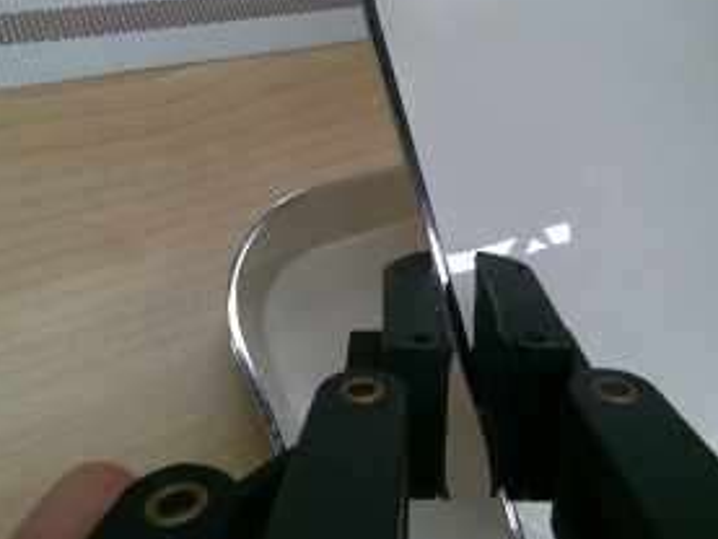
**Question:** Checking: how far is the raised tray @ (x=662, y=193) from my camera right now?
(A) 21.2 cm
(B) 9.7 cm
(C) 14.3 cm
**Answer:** C

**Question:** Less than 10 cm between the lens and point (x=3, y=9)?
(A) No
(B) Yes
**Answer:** A

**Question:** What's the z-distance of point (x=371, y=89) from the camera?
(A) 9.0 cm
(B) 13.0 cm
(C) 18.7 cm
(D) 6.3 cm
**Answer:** C

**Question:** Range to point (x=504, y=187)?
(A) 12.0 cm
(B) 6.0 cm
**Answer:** A

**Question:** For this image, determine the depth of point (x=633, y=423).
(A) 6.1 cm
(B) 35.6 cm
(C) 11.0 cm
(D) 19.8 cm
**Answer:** A

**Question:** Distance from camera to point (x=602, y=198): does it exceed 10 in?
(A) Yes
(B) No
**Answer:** B

